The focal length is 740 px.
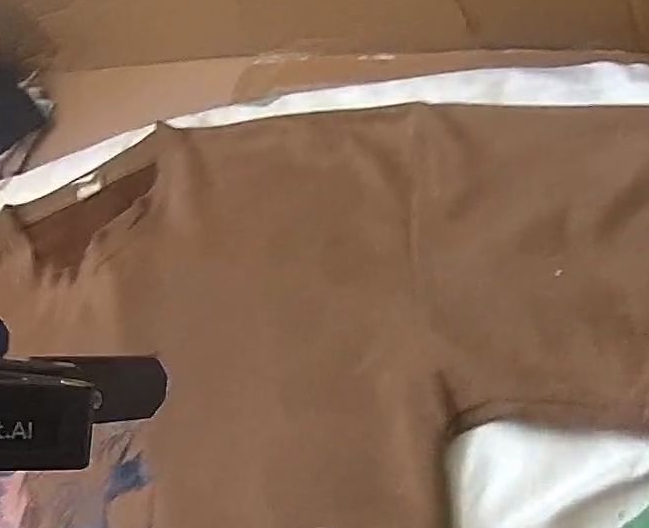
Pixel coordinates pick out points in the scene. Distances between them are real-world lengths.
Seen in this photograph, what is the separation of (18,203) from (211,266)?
0.829 feet

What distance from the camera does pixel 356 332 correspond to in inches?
16.90

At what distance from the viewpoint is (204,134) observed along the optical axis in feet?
1.90

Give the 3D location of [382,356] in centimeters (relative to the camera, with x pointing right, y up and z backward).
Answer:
(3.2, -5.0, -41.4)

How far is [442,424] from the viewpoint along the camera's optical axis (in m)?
0.38

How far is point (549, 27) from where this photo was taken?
50.7 centimetres

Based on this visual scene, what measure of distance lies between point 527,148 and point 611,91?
0.218ft

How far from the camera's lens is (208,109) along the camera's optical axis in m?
0.60

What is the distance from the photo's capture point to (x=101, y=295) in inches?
21.33

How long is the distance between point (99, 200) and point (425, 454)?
35.9cm

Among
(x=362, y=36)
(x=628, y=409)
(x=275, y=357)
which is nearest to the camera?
(x=628, y=409)

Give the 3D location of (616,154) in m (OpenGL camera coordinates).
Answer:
(0.164, 0.067, -0.414)

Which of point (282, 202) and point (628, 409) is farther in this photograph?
point (282, 202)

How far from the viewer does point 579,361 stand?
1.202ft

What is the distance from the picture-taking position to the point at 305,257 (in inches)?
18.62

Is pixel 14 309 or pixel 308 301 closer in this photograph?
pixel 308 301

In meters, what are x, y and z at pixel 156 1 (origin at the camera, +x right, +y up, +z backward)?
(-0.151, 0.226, -0.618)

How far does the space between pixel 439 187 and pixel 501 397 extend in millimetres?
142

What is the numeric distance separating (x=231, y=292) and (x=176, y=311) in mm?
43

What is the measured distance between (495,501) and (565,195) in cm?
17.7

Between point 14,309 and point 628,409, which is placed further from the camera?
point 14,309

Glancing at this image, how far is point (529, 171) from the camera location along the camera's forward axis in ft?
1.43

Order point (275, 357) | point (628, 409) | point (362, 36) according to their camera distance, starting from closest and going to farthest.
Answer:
point (628, 409)
point (275, 357)
point (362, 36)
